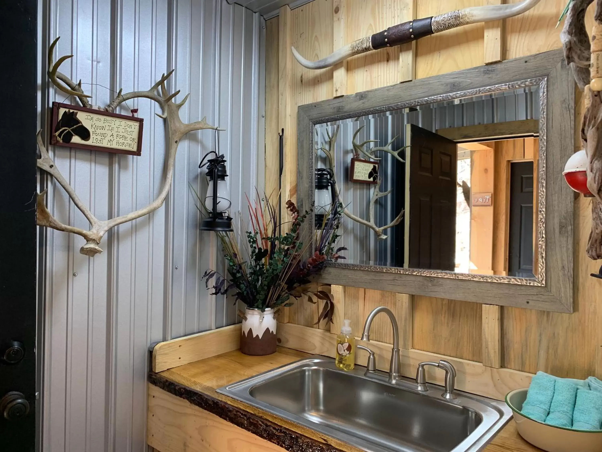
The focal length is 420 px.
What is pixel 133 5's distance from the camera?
1474mm

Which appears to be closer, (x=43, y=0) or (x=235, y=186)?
(x=43, y=0)

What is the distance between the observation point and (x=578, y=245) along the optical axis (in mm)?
1195

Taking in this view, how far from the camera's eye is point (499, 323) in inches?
51.9

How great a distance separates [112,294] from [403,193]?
1.07 meters

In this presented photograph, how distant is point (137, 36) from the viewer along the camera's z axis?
148 centimetres

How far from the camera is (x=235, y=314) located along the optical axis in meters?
1.84

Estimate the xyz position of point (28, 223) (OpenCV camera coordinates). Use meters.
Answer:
(-0.54, -0.01, 0.84)

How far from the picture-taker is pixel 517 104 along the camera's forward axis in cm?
128

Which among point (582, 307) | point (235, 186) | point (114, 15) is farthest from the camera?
point (235, 186)

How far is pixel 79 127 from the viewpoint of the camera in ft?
4.26

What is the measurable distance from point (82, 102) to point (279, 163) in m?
0.84

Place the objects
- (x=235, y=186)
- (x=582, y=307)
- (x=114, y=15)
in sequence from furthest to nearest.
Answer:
(x=235, y=186) → (x=114, y=15) → (x=582, y=307)

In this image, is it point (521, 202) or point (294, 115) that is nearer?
point (521, 202)

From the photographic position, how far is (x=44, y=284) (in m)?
1.26

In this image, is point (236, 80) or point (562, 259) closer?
point (562, 259)

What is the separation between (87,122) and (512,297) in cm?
142

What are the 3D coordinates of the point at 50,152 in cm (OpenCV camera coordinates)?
(-76, -22, 128)

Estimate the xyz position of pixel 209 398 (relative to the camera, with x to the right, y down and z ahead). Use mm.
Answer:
(-286, 539, 1314)

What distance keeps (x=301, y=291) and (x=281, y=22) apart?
3.97 feet

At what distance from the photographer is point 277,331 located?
1.88 metres

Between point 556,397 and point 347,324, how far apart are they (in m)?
0.70

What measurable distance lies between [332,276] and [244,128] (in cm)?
76
